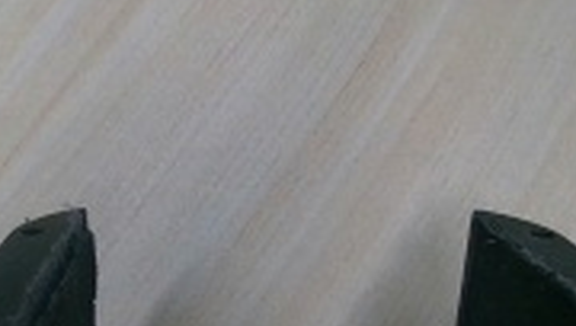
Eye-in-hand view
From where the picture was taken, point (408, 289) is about 12.1 cm away.
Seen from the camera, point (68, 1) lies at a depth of 14.4 cm.
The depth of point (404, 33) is 14.1 cm.
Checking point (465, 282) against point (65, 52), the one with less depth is point (465, 282).
